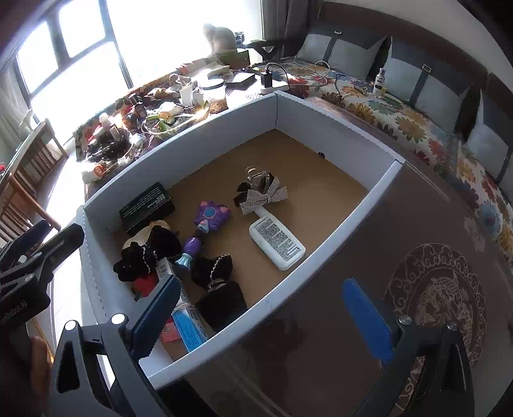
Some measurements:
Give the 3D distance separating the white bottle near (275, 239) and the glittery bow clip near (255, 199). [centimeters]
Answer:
Around 6.9 centimeters.
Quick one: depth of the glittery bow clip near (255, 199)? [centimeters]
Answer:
Around 30.2 centimeters.
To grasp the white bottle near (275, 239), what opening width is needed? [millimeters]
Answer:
Around 48 millimeters.
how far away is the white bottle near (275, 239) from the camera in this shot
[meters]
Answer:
Around 0.285 meters.
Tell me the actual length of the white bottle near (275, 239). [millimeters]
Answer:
Around 85 millimeters.
